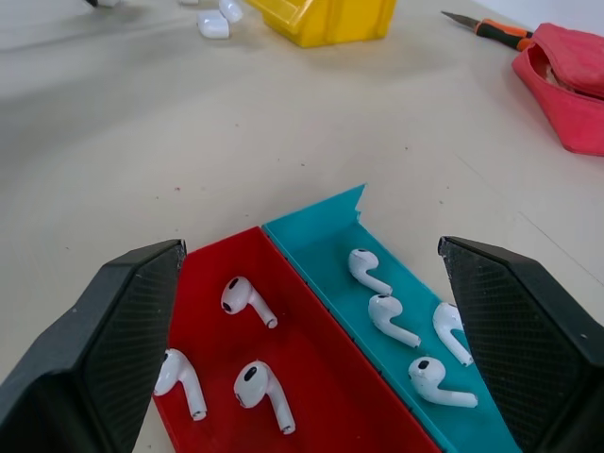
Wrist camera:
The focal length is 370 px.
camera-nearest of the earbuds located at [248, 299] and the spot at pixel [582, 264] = the earbuds located at [248, 299]
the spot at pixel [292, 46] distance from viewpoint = 44.6 cm
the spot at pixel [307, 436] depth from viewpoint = 15.5 cm
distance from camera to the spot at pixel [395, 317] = 19.7 cm
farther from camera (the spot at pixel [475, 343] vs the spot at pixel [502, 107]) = the spot at pixel [502, 107]
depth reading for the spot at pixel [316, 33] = 43.3 cm
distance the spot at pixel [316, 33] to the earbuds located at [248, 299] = 36.3 cm
